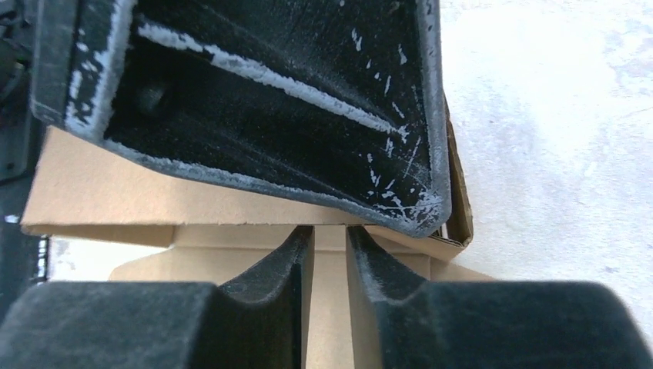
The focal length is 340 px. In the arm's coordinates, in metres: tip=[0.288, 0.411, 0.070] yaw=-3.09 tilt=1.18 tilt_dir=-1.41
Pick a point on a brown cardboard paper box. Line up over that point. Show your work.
Brown cardboard paper box: pixel (101, 199)
Going straight down, the gripper lands at: (329, 224)
Error right in the picture ~ -0.085 m
Error up in the picture ~ 0.006 m
Picture right, in the arm's axes = (cos(yaw), sin(yaw)) = (cos(-3.09), sin(-3.09)) = (-0.999, -0.052)
Picture up, in the arm's axes = (-sin(yaw), cos(yaw)) = (0.052, -0.999)
Move = error right * picture right + error up * picture up = -0.085 * (-0.999, -0.052) + 0.006 * (0.052, -0.999) = (0.085, -0.002) m
New position = tip + move = (0.288, 0.411) + (0.085, -0.002) = (0.373, 0.409) m
Length of the move = sqrt(0.085**2 + (-0.002)**2) = 0.085 m
Lined up before the move (within 0.02 m)? 0.085 >= 0.02, so no
